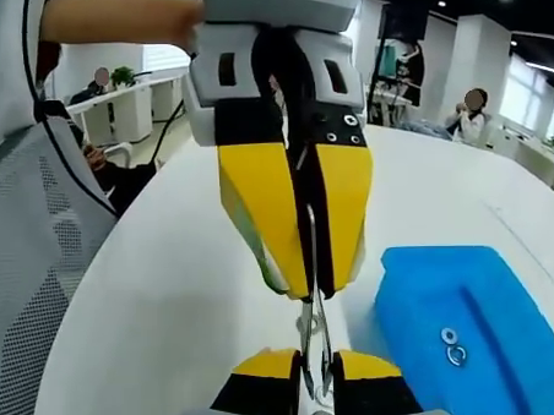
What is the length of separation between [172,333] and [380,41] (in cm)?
212.6

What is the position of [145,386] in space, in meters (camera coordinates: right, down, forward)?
(-0.093, 0.112, 0.125)

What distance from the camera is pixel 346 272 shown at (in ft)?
0.233

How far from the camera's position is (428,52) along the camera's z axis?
3420mm

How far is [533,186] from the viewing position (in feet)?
1.677

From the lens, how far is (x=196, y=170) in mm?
398

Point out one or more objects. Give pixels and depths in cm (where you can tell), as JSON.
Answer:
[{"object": "thin metal tweezers", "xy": [316, 325]}, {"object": "white table", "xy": [170, 301], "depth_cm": 18.8}]

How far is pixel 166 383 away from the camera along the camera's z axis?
0.423 feet

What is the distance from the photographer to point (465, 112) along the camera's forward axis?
68.51 inches

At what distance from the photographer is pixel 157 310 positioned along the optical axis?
17.9 centimetres

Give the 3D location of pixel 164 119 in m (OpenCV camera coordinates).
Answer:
(-1.844, -1.439, 3.763)

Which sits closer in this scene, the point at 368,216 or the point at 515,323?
the point at 515,323

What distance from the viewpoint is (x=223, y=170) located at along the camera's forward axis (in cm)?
7.5

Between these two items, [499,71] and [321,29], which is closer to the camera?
[321,29]

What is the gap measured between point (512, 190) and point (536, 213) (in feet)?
0.357

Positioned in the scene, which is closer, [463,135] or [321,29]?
[321,29]

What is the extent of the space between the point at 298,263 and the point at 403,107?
100.14 inches

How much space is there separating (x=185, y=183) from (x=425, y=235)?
1.081ft
